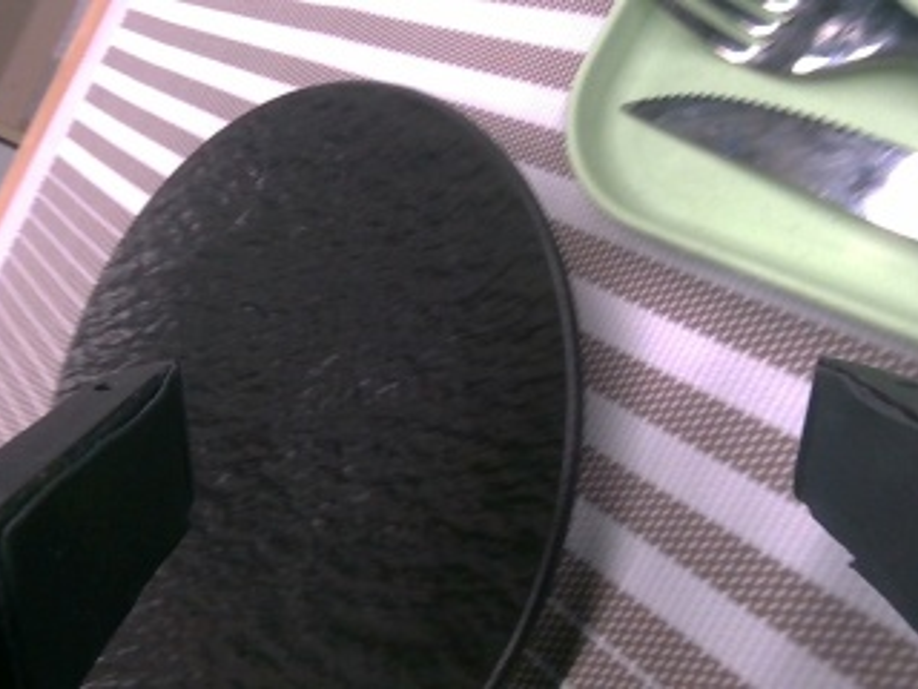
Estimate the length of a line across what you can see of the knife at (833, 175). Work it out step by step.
True size ≈ 1.6 cm
Edge pixels: (825, 200), (849, 129)
Size in pixels = √((849 − 825)² + (200 − 129)²) = 75 px
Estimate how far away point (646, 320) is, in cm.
14.5
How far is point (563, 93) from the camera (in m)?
0.172
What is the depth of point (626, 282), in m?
0.150
